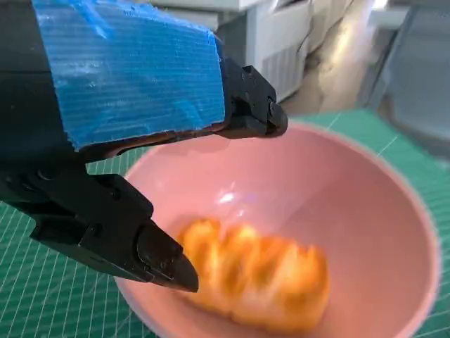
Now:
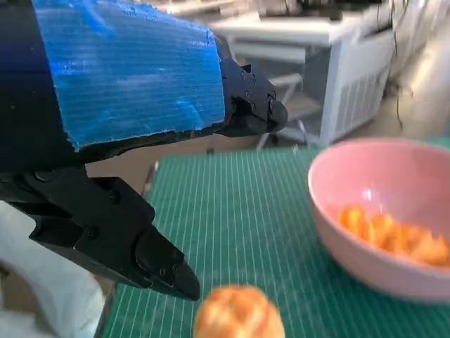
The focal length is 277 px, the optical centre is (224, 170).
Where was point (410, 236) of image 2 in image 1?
[272, 251]
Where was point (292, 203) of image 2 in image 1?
hidden
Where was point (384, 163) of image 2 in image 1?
[258, 144]
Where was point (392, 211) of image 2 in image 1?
[272, 206]
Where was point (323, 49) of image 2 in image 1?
[239, 16]
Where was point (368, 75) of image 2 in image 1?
[288, 47]
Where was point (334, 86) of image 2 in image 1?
[252, 58]
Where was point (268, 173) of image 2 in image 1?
hidden
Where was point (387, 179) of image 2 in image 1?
[263, 165]
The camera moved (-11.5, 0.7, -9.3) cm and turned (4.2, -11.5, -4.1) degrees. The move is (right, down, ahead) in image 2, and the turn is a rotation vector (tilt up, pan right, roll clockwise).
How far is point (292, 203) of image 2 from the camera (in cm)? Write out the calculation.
Match in image 1: hidden, so can't triangulate
Depth ≈ 40.8 cm
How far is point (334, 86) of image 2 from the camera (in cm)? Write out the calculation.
Match in image 1: (252, 58)
Lens distortion: small
Corrected for the turn = (252, 58) rotated by (-4.2, 11.5, 4.1) degrees = (316, 81)
Parallax in x = 316 − 334 = -18 px
Pixels from centre = 316 − 224 = 92 px
Depth = (focal length × move right − pixels from centre × move ahead) ÷ parallax = (277 × (-11.5) − 92 × (-9.3)) ÷ (-18) = (-3185.5 − (-855.6)) ÷ (-18) = -2329.9 ÷ (-18) = 129.4 cm
